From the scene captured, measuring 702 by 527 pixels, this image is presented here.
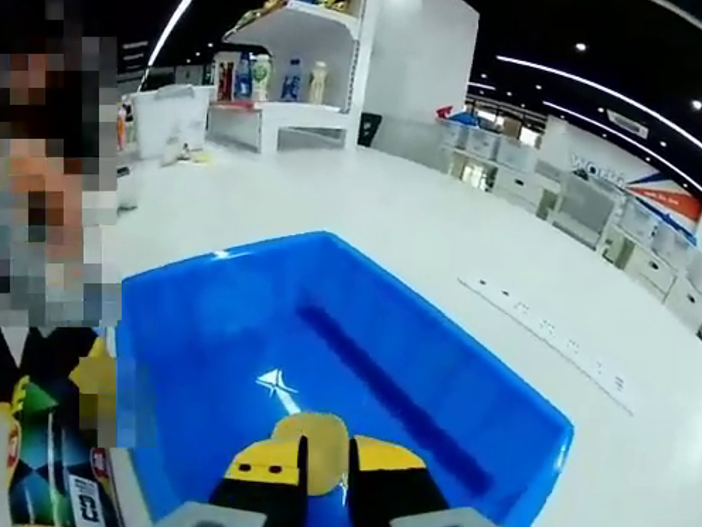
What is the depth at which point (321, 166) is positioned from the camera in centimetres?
78.6

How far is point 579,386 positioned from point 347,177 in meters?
0.633

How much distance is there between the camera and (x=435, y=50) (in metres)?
2.284

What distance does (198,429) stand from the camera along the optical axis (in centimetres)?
14.6

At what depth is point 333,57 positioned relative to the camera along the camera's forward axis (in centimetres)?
93.8

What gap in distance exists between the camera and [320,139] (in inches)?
49.58

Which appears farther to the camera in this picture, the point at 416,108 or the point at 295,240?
the point at 416,108

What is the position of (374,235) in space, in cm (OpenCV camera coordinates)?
(3.4, -4.0, 43.2)

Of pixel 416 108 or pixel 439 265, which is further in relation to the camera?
pixel 416 108

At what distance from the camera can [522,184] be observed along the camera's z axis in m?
1.897

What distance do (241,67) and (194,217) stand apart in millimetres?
900

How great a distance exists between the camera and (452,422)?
0.532ft

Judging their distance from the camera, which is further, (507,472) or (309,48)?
(309,48)

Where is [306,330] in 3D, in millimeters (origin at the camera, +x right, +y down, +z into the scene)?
(-37, 55, 240)

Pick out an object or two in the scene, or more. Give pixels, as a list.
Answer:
- pale yellow chip [317,437]

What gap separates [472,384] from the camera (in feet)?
0.490

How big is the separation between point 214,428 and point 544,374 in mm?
291

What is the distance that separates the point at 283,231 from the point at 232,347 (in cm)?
22.2
